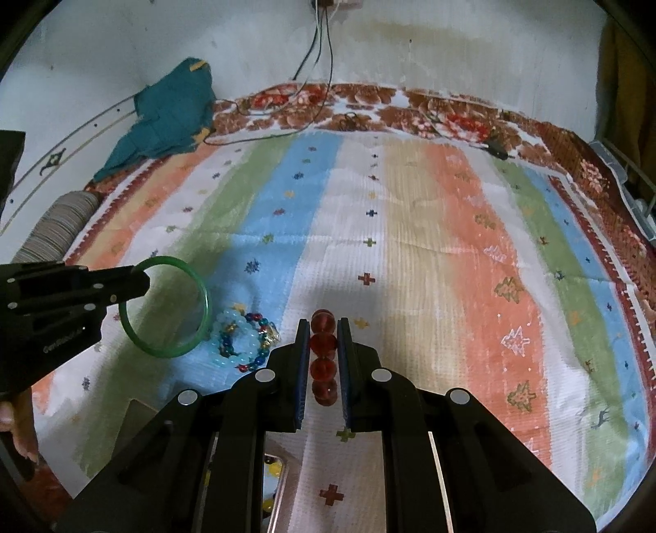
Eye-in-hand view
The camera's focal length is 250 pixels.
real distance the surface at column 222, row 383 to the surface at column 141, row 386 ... 106 millimetres.
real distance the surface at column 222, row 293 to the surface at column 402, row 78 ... 892 millimetres.
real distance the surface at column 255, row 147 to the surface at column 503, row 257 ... 580 millimetres.
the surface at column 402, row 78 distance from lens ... 677 millimetres.
